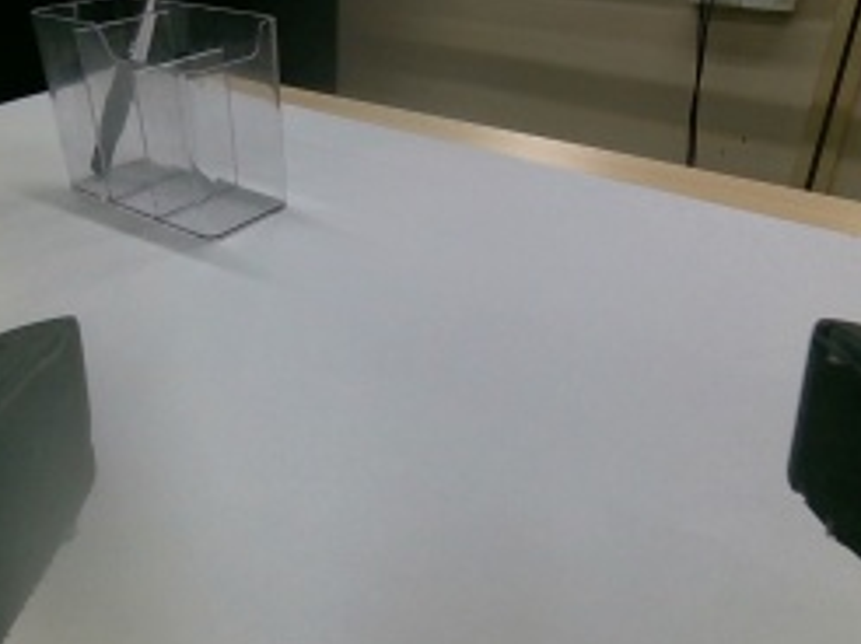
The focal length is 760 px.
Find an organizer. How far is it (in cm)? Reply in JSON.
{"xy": [166, 89], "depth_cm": 35.4}
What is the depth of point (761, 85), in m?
1.350
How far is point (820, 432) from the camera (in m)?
0.085
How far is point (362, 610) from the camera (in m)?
0.200
